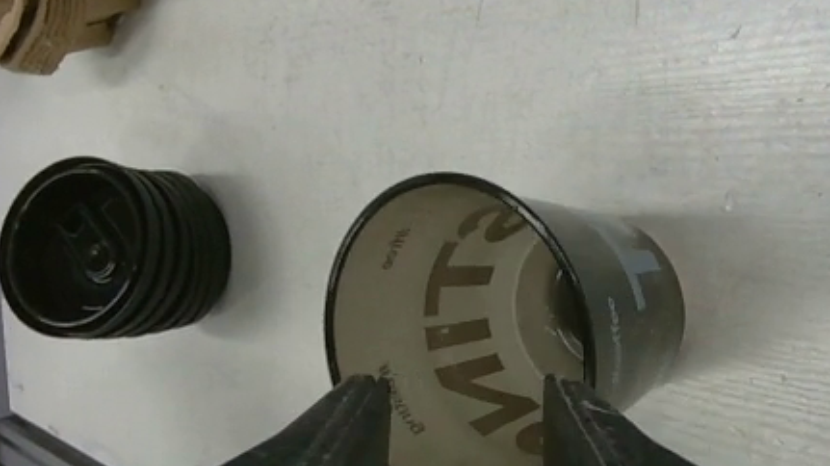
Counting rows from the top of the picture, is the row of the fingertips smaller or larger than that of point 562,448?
Smaller.
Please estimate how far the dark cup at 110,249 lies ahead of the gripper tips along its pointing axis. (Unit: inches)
6.6 in.
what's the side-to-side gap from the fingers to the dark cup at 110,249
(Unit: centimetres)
17.6 cm to the left.
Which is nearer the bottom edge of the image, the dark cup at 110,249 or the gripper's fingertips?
The gripper's fingertips.
